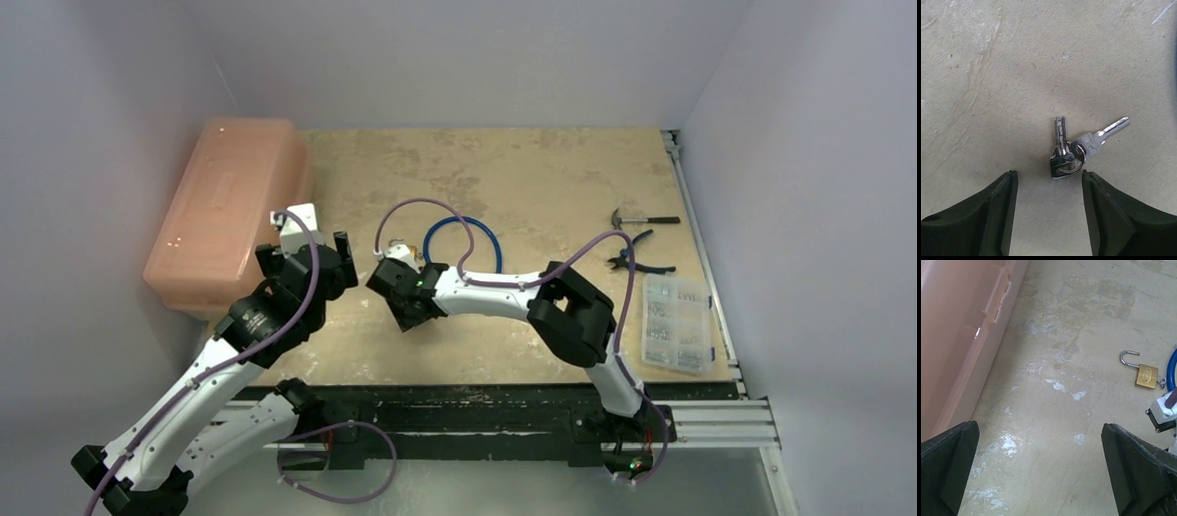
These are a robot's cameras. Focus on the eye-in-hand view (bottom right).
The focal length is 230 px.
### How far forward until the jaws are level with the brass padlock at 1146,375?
0.186 metres

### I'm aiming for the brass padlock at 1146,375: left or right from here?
right

